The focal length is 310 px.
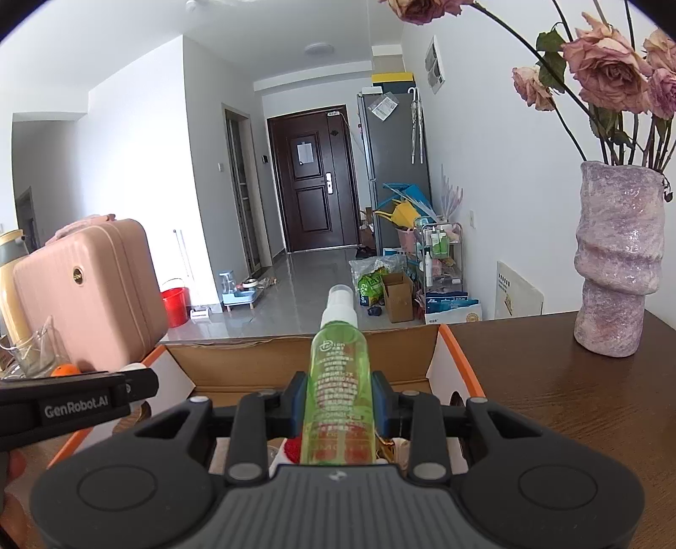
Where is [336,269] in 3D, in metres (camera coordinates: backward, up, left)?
(-3.605, 0.410, 0.026)

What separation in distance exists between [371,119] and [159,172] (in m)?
1.943

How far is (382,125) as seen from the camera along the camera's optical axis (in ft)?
8.029

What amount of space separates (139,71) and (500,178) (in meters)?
3.182

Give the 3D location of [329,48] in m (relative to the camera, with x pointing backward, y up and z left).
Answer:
(-2.803, 3.039, 0.116)

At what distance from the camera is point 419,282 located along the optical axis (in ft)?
6.658

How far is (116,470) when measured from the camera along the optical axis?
0.151 feet

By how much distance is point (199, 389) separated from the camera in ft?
1.173

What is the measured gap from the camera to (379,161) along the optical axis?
2.597 meters

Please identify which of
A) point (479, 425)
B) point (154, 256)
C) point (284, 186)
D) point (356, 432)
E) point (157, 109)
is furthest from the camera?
point (284, 186)

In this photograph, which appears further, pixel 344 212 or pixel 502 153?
pixel 344 212

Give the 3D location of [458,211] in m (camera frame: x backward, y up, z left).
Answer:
(-1.812, 0.586, -0.745)

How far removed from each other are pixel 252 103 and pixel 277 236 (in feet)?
6.536

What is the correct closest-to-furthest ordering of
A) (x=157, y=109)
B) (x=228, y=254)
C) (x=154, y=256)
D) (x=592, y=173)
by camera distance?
(x=592, y=173)
(x=157, y=109)
(x=154, y=256)
(x=228, y=254)

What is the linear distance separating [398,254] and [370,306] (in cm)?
54.8

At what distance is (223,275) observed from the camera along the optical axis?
275.8cm

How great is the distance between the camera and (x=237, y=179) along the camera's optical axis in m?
3.309

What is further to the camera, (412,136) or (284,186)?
(284,186)

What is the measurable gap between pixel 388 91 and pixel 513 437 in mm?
3071

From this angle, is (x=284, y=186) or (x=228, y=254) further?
(x=284, y=186)

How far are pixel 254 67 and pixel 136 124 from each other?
5.938 feet

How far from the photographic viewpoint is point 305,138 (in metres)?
4.089

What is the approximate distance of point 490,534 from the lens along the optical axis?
3.6 centimetres
